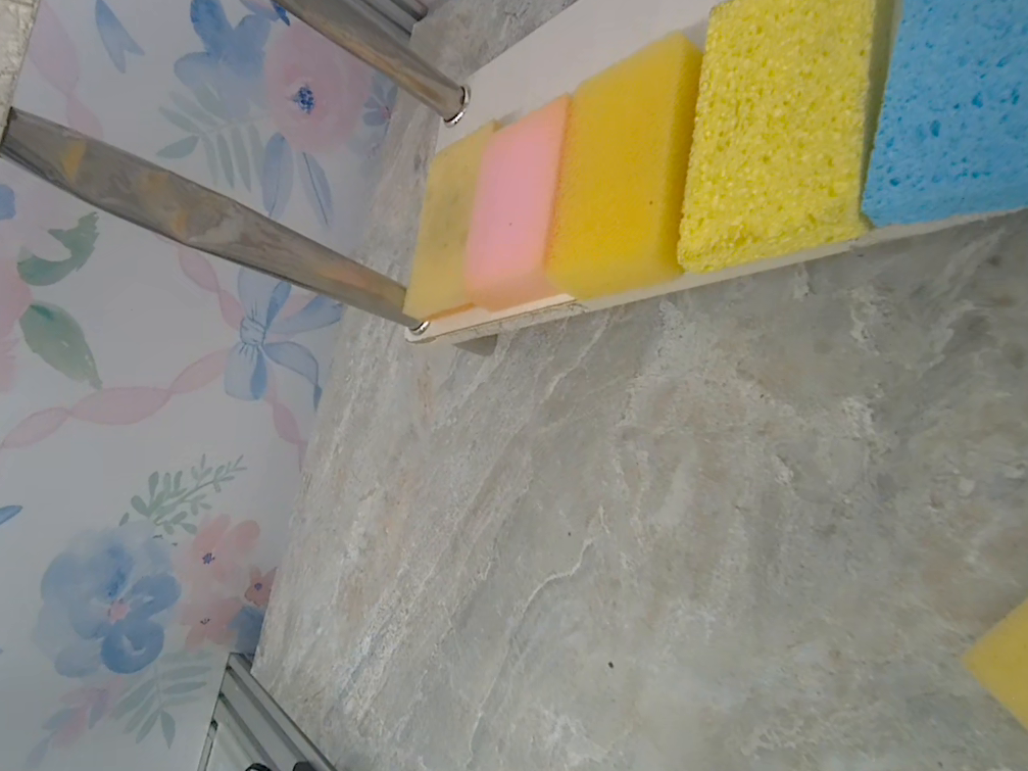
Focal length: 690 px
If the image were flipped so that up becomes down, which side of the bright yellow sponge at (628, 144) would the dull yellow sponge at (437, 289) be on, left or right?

left

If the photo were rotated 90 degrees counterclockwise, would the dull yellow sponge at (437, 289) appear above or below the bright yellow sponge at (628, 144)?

below

